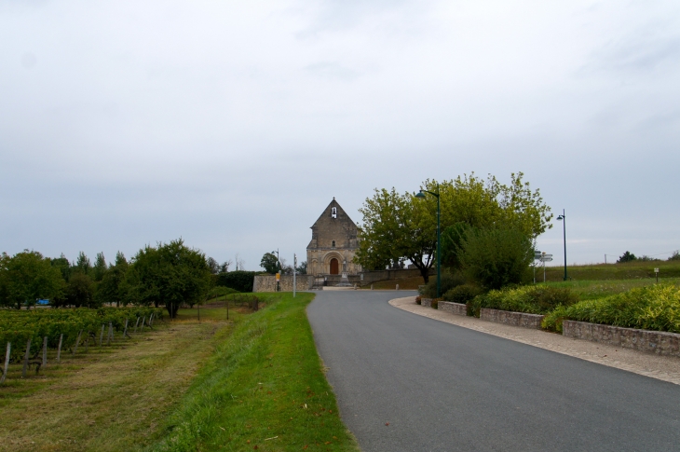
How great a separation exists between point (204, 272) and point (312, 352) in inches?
1279

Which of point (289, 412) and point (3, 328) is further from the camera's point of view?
point (3, 328)

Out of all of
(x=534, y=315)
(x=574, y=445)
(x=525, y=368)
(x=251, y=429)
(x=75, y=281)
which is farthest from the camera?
(x=75, y=281)

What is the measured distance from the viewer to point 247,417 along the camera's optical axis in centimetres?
757

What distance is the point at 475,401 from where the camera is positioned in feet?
25.1

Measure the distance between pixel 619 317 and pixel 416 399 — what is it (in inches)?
310

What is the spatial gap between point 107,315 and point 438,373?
2288cm

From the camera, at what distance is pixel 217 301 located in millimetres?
58500

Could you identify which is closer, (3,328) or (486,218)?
(3,328)

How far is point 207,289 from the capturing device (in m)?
42.7

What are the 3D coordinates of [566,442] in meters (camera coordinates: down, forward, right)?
(2.31, 5.71, 2.42)

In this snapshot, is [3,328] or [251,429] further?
[3,328]

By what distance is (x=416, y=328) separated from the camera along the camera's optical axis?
17734 millimetres

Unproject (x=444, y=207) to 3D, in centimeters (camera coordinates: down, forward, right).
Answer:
(-167, 4781, 937)

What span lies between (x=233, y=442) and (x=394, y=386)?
3193mm

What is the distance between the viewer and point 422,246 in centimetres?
5594

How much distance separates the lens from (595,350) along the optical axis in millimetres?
12094

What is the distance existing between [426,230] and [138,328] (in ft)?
94.3

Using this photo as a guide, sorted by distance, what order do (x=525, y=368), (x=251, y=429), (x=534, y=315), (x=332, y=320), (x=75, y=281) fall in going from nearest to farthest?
(x=251, y=429) < (x=525, y=368) < (x=534, y=315) < (x=332, y=320) < (x=75, y=281)

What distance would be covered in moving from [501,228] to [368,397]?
18.3 m

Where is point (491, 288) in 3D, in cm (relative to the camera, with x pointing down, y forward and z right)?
(277, 2378, 673)

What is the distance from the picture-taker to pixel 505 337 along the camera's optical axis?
15.0 meters

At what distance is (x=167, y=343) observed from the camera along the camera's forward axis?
26.2m
